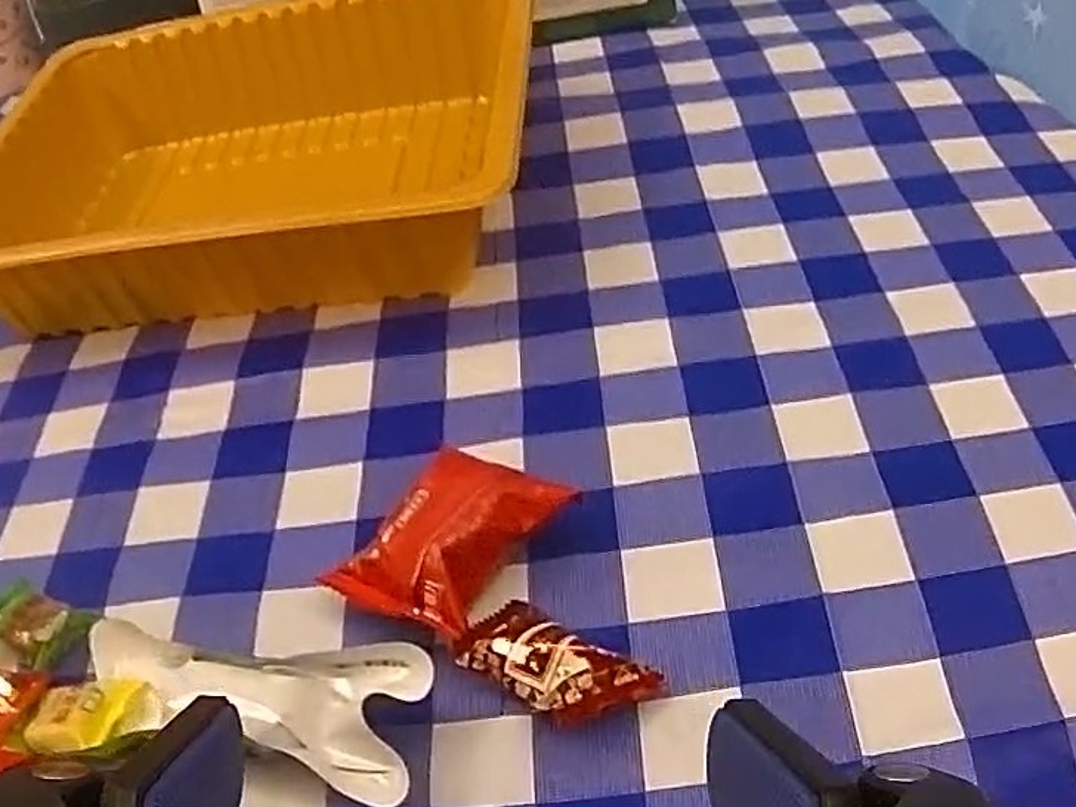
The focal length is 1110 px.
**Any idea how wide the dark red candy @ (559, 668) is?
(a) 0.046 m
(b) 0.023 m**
(b)

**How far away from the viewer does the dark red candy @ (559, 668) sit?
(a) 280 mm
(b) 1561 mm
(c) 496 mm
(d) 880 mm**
(a)

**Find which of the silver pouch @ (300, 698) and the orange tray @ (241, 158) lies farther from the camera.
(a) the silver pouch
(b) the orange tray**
(b)

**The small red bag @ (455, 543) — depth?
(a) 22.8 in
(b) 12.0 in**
(b)

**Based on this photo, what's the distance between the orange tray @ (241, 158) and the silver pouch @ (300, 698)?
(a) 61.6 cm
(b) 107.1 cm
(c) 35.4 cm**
(c)

